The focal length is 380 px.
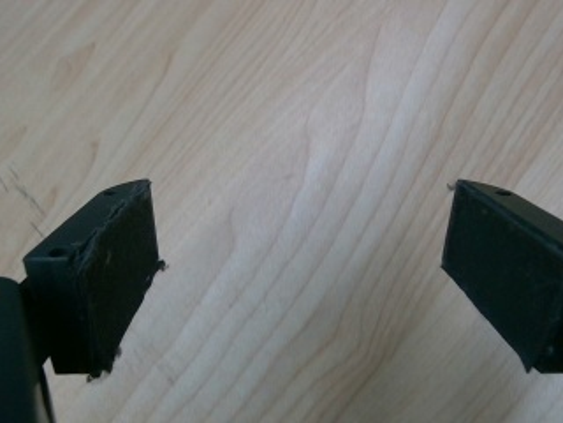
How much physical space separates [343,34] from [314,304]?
0.420ft

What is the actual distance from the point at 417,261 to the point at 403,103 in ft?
0.225

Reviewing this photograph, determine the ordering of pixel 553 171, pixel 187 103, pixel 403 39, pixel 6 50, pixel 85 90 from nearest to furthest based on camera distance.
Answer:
pixel 553 171, pixel 403 39, pixel 187 103, pixel 85 90, pixel 6 50

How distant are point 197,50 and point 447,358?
191 mm

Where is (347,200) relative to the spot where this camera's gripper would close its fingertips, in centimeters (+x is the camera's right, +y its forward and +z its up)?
(1.9, 4.4, 0.7)

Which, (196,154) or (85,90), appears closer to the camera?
(196,154)

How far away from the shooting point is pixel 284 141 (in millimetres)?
174

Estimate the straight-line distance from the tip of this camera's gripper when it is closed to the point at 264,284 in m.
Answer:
0.052

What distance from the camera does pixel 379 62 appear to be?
0.173m

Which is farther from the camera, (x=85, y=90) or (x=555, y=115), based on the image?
(x=85, y=90)

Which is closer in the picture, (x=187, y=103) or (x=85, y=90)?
(x=187, y=103)

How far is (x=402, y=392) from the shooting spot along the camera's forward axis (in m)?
0.128

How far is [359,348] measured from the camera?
13.6 centimetres

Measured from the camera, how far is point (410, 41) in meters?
0.172

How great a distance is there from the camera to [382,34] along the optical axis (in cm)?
17.8

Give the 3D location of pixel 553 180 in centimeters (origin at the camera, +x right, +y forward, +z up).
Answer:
(9.7, 13.7, 1.1)

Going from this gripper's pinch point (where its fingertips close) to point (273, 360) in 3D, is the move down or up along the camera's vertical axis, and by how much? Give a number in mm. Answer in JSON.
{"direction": "down", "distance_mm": 54}

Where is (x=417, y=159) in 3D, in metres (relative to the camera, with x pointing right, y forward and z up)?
(0.054, 0.153, 0.021)

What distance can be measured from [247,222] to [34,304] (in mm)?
102

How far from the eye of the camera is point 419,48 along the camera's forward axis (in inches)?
6.68

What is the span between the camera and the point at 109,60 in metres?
0.231

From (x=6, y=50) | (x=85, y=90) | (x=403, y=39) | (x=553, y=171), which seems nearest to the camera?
(x=553, y=171)

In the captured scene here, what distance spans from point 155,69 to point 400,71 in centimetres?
13.4

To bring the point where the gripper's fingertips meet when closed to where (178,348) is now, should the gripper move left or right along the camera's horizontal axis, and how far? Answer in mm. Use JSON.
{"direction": "left", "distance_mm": 50}

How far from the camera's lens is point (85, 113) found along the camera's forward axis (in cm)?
22.1

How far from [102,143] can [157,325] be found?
4.24 inches

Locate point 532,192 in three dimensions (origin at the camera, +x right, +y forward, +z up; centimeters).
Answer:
(9.0, 13.7, 0.7)
